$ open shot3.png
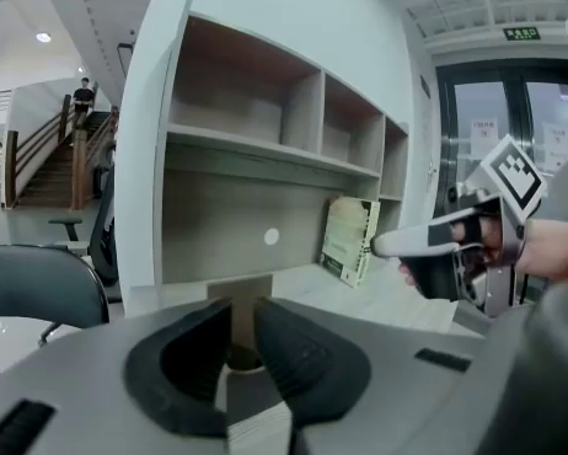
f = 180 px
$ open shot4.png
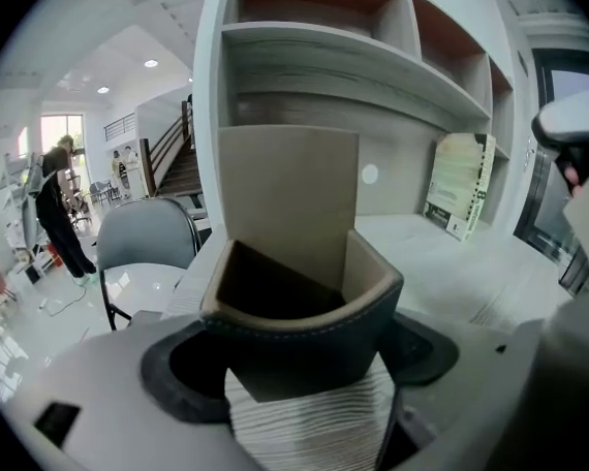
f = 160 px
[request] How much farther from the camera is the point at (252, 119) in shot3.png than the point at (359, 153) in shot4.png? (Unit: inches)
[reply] 3.3 in
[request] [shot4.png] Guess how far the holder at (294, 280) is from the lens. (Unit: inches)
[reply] about 5.1 in
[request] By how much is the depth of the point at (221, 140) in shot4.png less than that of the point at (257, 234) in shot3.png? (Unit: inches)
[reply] 15.8 in
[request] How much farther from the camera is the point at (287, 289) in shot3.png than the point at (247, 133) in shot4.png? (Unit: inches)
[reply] 15.1 in
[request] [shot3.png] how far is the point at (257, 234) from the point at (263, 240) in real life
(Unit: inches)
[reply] about 1.2 in
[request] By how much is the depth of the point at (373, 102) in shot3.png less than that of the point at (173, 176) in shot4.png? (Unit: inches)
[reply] 98.5 in
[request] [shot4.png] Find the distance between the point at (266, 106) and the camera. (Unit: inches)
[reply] about 9.7 in
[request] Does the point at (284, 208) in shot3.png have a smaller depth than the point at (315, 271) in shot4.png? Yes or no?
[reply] no
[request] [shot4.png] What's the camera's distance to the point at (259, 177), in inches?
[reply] about 4.3 in
